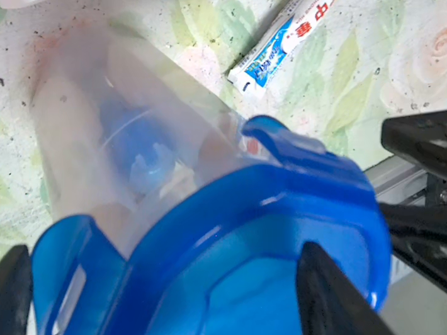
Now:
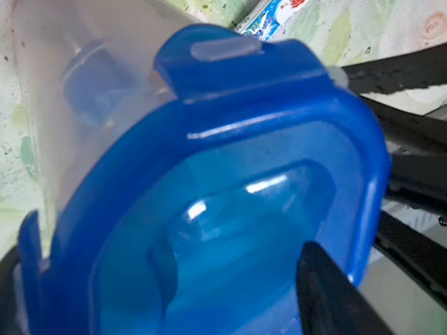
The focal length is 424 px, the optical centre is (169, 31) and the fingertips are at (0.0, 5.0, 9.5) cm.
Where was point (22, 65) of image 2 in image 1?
[40, 111]
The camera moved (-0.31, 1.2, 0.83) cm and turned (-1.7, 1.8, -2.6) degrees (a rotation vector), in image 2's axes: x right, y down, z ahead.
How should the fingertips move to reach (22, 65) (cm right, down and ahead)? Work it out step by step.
In image 1: (40, 111)
Lens distortion: small, but non-square pixels can throw off triangulation
Depth ≈ 19.1 cm
Right of the camera = (x - centre x) · depth / focal length = (22 - 169) · 19.1 / 424 = -6.6 cm
Down from the camera = (y - centre y) · depth / focal length = (65 - 31) · 19.1 / 424 = 1.5 cm
From the fingertips = (right, down, depth) - fingertips = (-6.6, 1.5, 19.1) - (0.0, 5.0, 9.5) = (-6.6, -3.5, 9.6) cm
Between the fingers? no
